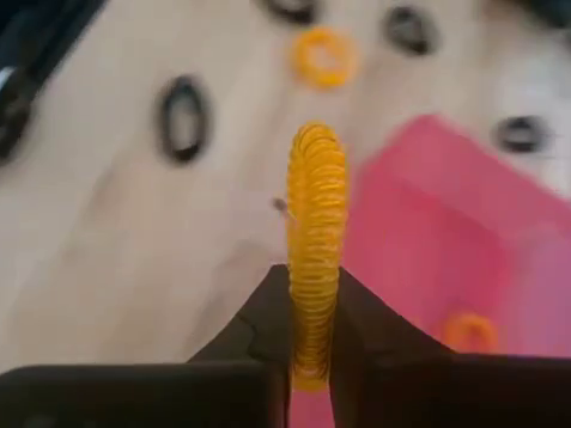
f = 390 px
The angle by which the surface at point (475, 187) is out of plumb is 7°.
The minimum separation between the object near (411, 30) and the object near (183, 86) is 19.5 cm.
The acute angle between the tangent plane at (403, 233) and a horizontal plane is 1°.
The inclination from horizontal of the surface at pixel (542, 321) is 87°.
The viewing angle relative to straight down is 26°.
